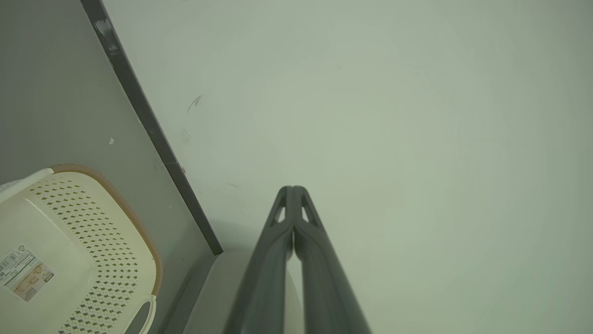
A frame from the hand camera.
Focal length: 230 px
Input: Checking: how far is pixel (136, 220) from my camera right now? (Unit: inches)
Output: 15.2 in.
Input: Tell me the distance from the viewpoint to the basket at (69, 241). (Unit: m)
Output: 0.388 m.
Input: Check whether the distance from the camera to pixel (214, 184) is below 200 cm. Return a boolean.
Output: True
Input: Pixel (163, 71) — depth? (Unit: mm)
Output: 523 mm.
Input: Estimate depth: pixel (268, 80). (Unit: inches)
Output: 20.2 in.
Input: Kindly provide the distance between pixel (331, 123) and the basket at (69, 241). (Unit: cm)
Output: 57.2 cm.
